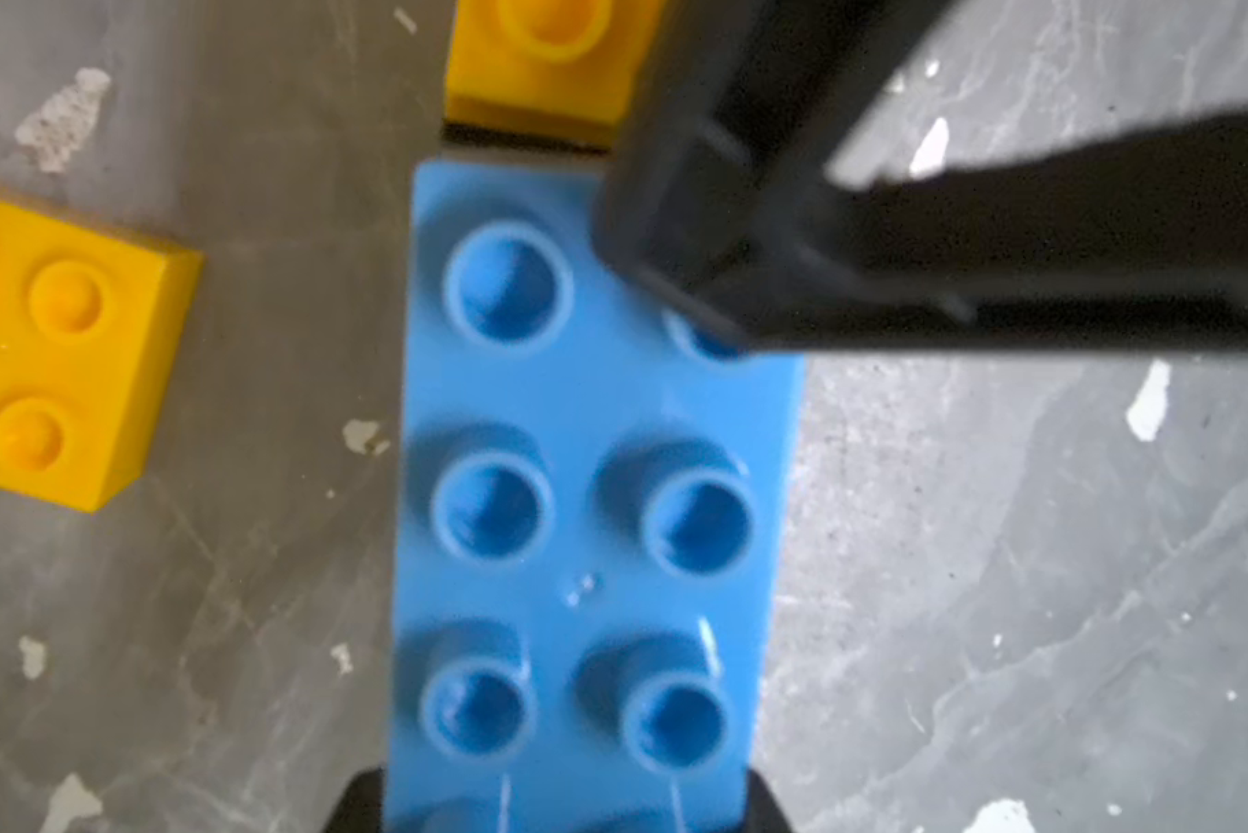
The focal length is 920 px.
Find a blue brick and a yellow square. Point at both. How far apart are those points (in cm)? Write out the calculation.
Blue brick: at (597, 443), depth ≈ 7.4 cm
Yellow square: at (22, 323), depth ≈ 11.0 cm
Offset in the image plane ≈ 6.7 cm
Depth offset = 11.0 − 7.4 = 3.6 cm
Distance = √(offset in the image plane² + depth offset²) = √(6.7² + 3.6²) = 7.6 cm
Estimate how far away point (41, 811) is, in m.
0.133
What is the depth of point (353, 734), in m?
0.138
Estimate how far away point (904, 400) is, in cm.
14.4
